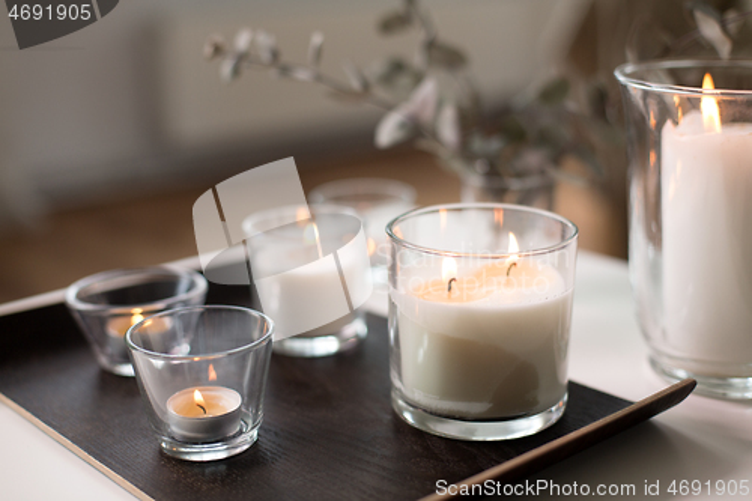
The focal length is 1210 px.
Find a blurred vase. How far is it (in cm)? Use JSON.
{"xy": [509, 190], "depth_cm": 86.7}
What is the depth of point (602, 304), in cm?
84.4
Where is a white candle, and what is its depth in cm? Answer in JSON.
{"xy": [486, 340], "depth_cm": 61.2}
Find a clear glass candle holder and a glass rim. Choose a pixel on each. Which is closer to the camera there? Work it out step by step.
Clear glass candle holder: at (480, 318), depth ≈ 61.0 cm
Glass rim: at (482, 206), depth ≈ 67.8 cm
Comparison: 61.0 < 67.8
Answer: clear glass candle holder
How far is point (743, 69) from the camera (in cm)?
71.6
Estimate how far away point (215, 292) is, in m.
0.848
